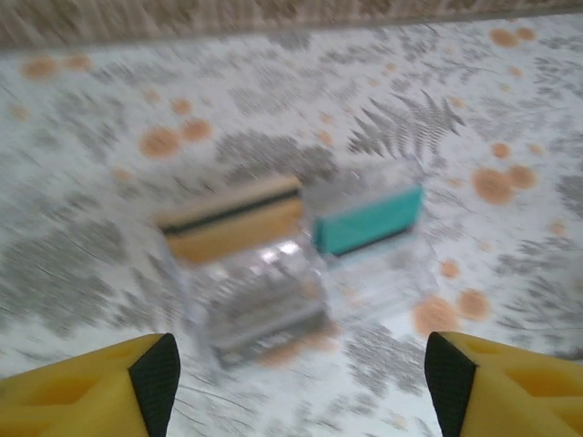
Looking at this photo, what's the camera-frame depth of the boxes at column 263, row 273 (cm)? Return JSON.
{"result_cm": 26.6}
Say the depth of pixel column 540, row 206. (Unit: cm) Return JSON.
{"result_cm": 38.6}
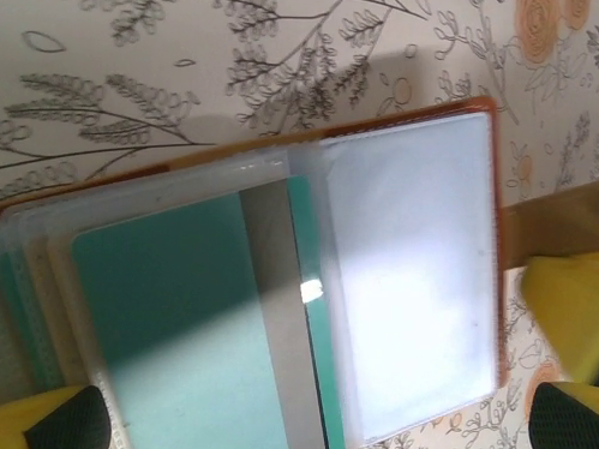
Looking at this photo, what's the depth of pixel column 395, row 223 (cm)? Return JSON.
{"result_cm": 12.9}
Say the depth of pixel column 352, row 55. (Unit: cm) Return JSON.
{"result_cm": 14.1}
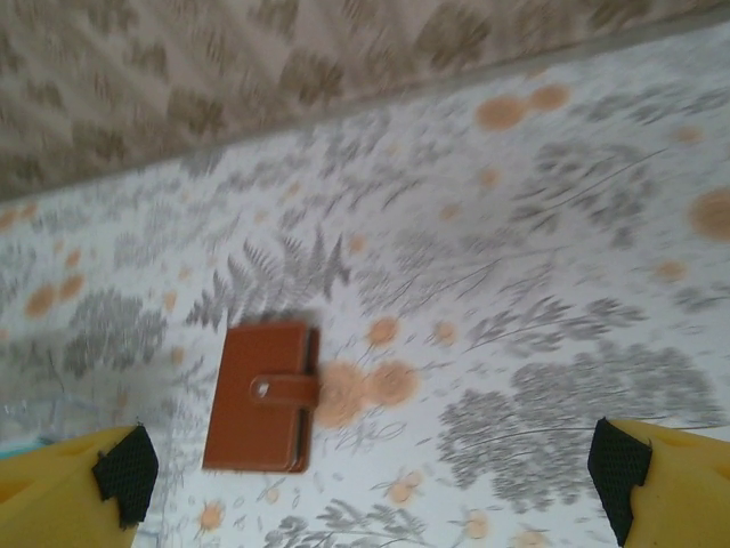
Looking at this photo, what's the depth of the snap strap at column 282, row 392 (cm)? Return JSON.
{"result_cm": 30.4}
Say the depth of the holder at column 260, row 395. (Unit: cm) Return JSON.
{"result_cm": 30.9}
